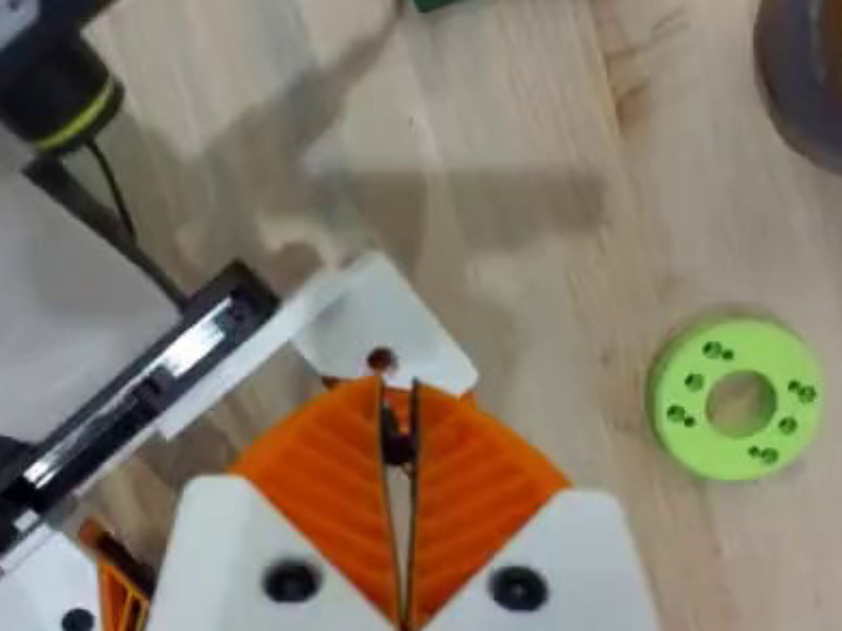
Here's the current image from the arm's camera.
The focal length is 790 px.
(1) To grasp the lime-green disc at (726, 348), what opening width is needed? A rough figure will do. Write numbers in words.
Solution: Nine centimetres.
(2) Need the farther of the lime-green disc at (726, 348) and the bucket at (836, 124) from the camera.
Solution: The lime-green disc.
